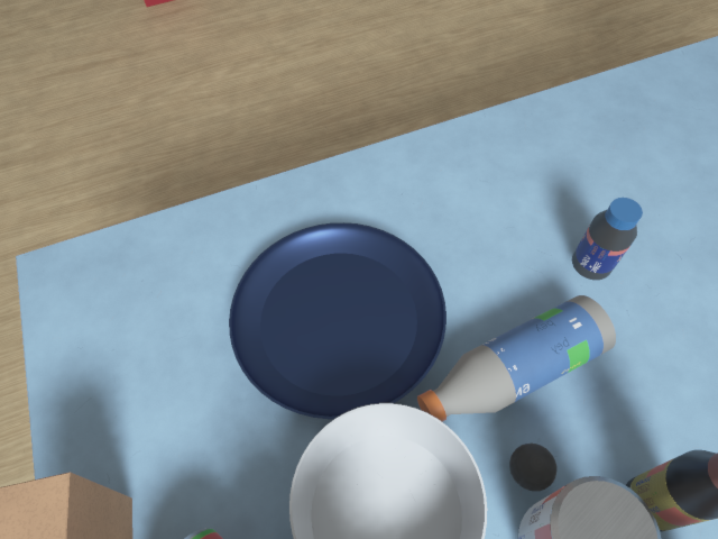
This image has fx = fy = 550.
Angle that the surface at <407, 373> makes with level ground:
30 deg
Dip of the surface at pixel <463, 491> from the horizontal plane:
81 deg
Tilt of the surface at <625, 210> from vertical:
90 deg
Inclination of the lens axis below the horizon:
59 deg
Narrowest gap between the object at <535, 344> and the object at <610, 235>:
5 cm
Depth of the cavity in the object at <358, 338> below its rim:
2 cm
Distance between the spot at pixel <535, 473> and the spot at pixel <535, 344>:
11 cm
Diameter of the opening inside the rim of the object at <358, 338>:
22 cm
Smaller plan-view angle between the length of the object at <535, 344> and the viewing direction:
65 deg
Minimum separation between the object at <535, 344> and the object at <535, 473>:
3 cm
